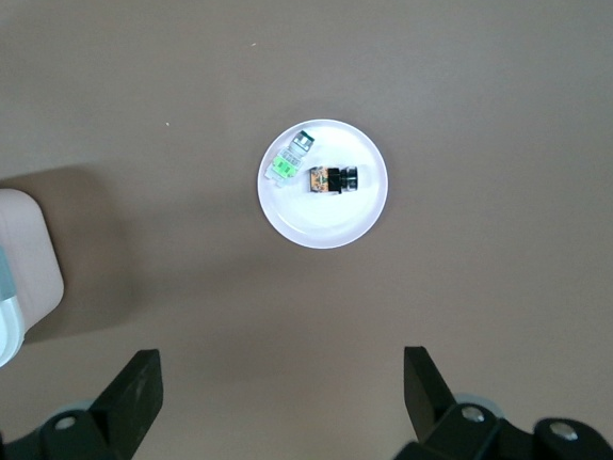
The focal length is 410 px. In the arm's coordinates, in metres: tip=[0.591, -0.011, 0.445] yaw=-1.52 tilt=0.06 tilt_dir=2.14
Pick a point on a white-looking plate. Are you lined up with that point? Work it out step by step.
White-looking plate: pixel (318, 220)
Where the gripper would land: (314, 202)
Error right in the picture ≈ 0.006 m
Error up in the picture ≈ -0.026 m
Picture right, in the arm's axes = (cos(yaw), sin(yaw)) = (cos(-1.52), sin(-1.52)) = (0.051, -0.999)
Picture up, in the arm's axes = (-sin(yaw), cos(yaw)) = (0.999, 0.051)
Move = error right * picture right + error up * picture up = 0.006 * (0.051, -0.999) + (-0.026) * (0.999, 0.051) = (-0.026, -0.007) m
New position = tip + move = (0.591, -0.011) + (-0.026, -0.007) = (0.565, -0.018) m
Distance to move = sqrt((-0.026)^2 + (-0.007)^2) = 0.027 m
Lined up (within 0.02 m)? 0.027 >= 0.02, so no
